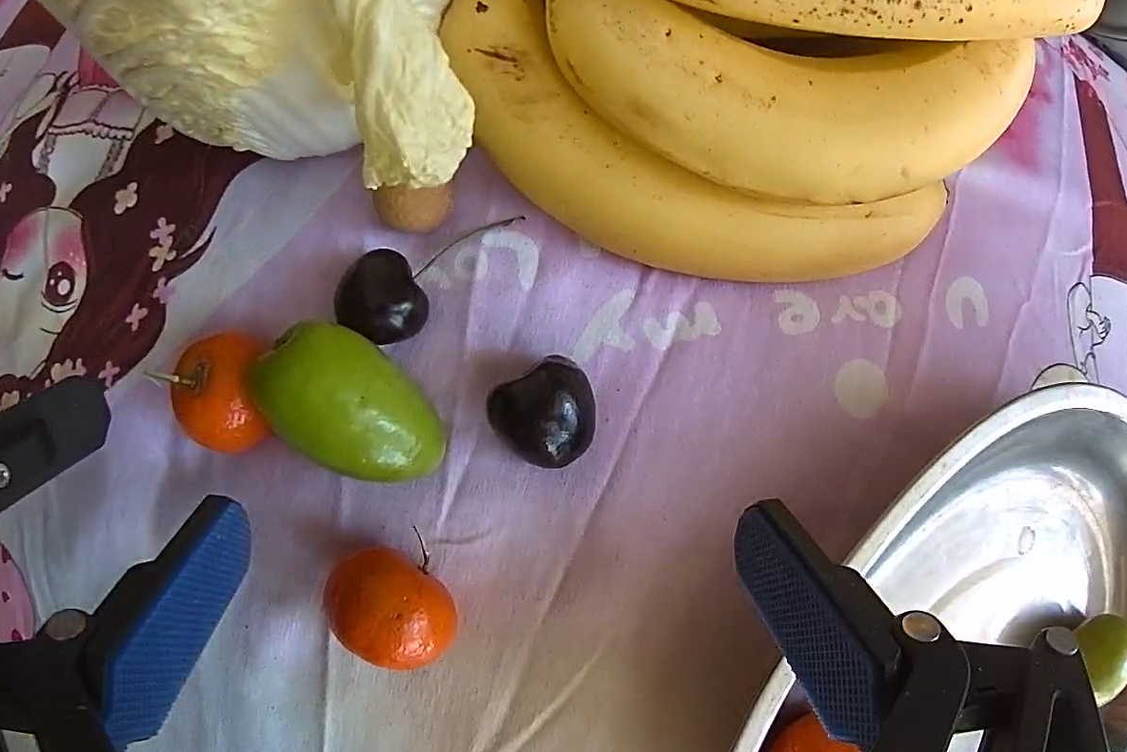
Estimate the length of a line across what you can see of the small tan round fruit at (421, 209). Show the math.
Real size ≈ 2.2 cm
Endpoints: (376, 212), (452, 207)
Apparent size = √((452 − 376)² + (212 − 207)²) = 76 px
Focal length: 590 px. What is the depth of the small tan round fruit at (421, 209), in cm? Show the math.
Distance = focal length × real size ÷ apparent size = 590 × 2.2 ÷ 76 = 17.1 cm
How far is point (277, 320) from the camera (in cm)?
17.0
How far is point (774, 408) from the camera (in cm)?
14.9
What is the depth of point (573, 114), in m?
0.14
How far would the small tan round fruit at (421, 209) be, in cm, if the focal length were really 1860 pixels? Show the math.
Distance = focal length × real size ÷ apparent size = 1860 × 2.2 ÷ 76 = 53.8 cm
